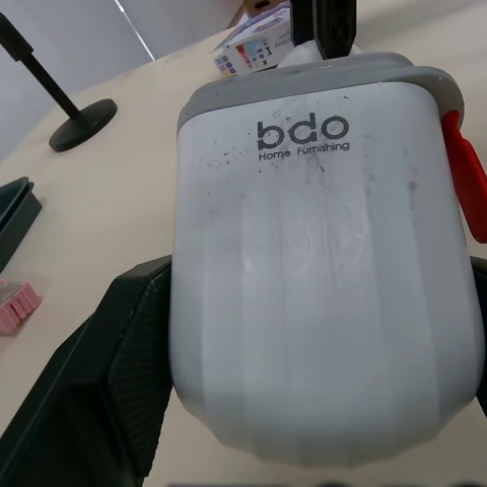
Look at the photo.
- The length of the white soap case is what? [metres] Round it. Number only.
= 0.08
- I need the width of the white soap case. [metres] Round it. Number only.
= 0.06
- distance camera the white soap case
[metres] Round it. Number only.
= 0.07
